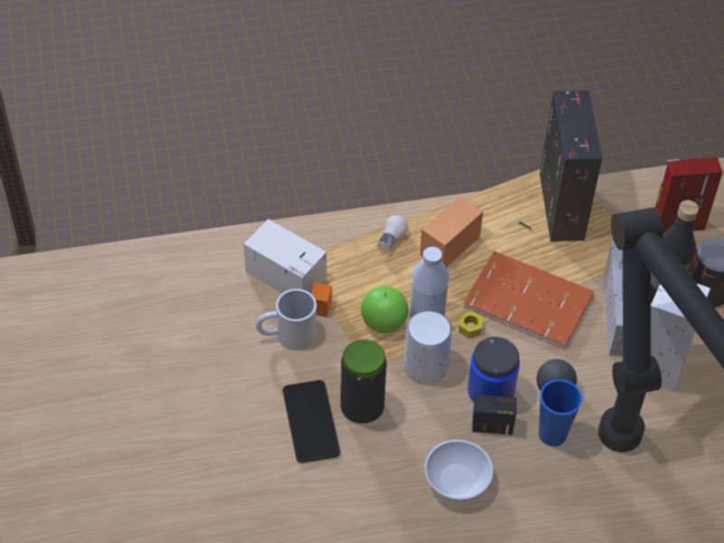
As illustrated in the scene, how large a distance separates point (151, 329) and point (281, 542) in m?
0.463

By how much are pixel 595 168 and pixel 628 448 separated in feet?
1.561

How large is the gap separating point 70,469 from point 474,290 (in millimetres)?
745

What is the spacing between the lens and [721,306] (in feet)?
8.290

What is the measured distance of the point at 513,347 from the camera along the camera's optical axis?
2334 mm

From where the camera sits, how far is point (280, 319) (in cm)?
240.4

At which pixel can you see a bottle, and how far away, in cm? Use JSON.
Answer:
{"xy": [429, 284], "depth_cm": 238.1}

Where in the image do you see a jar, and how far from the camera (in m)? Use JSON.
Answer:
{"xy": [363, 381], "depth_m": 2.264}

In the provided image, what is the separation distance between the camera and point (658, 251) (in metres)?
2.082

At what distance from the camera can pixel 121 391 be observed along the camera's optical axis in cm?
239.6

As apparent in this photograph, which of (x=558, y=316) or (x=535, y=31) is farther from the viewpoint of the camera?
(x=535, y=31)

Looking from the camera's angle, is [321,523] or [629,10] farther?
[629,10]

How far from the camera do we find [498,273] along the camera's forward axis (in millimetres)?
2542

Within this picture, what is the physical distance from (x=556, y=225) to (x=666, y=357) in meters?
0.344

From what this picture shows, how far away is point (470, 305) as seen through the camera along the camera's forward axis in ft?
8.200

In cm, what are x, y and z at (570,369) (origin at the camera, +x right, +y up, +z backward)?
(33.9, -15.9, -236.5)

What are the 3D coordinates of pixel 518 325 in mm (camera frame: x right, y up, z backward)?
(265, -91, -2475)

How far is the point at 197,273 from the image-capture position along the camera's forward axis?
2551 mm

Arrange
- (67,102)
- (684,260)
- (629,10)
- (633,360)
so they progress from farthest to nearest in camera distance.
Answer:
(629,10) > (67,102) > (684,260) > (633,360)
